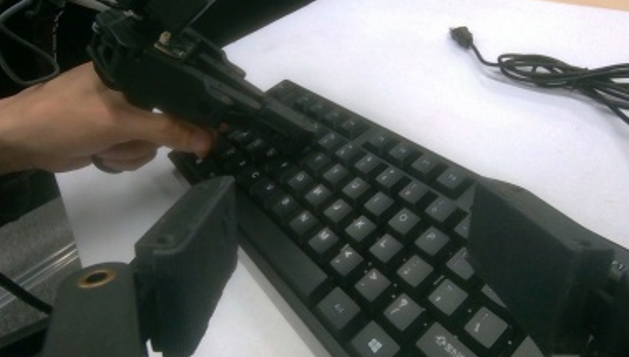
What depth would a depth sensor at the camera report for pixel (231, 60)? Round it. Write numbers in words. forty-three centimetres
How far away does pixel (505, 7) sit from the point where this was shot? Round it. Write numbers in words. thirty-nine centimetres
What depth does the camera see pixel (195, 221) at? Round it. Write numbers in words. eight centimetres
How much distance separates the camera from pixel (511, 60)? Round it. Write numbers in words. thirty centimetres
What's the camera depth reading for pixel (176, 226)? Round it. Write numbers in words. eight centimetres
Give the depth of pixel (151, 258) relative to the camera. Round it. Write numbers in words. seven centimetres
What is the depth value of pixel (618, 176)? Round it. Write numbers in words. twenty-one centimetres
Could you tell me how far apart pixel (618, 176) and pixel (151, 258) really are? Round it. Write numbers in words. twenty-five centimetres
